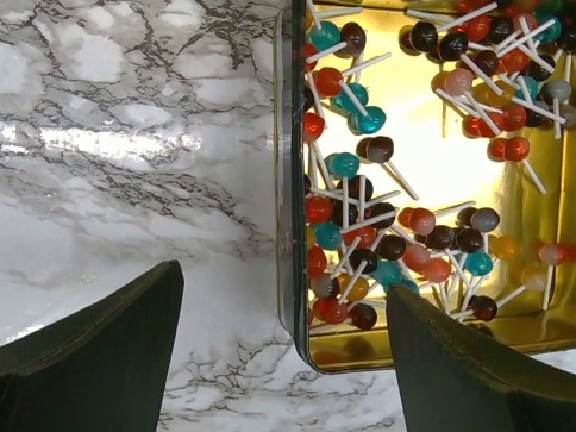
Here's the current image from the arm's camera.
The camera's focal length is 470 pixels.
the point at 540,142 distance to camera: 26.4 centimetres
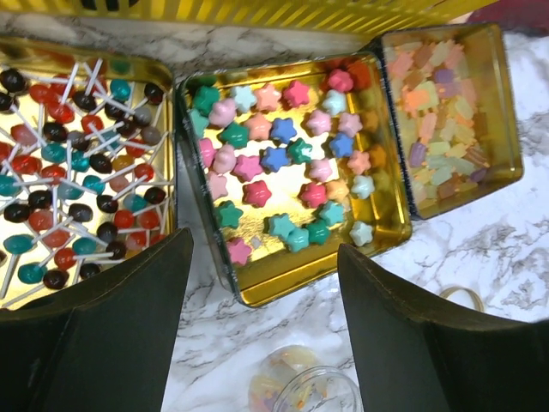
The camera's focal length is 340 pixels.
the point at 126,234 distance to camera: 24.6 centimetres
